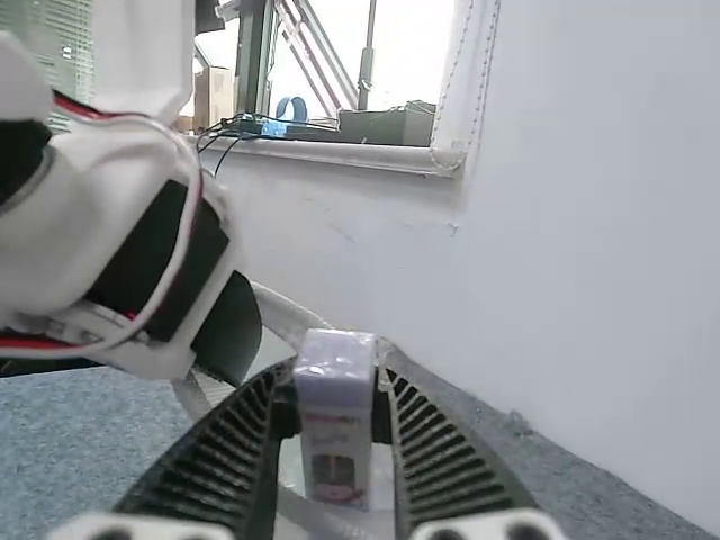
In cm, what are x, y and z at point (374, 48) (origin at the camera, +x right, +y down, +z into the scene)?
(0.6, -42.6, 97.8)

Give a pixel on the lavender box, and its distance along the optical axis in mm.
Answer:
[334, 440], 125 mm

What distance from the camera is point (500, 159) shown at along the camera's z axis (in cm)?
56.5

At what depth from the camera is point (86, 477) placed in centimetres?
36.9

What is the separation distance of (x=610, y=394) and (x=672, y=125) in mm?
238

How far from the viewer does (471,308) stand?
0.59 m

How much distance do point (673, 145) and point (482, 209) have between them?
0.21m

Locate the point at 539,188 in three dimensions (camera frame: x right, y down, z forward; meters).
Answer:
(0.174, -0.085, 0.524)

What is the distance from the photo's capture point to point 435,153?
62.2 centimetres

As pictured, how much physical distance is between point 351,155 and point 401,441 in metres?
0.69

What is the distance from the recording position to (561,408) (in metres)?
0.50

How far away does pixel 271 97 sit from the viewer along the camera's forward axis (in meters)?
1.45

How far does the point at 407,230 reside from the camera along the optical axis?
687mm

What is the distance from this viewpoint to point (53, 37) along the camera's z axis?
7.011 feet

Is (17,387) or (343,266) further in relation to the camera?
(343,266)

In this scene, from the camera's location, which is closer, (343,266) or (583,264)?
(583,264)

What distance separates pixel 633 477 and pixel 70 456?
462mm

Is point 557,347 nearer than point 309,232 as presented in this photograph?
Yes
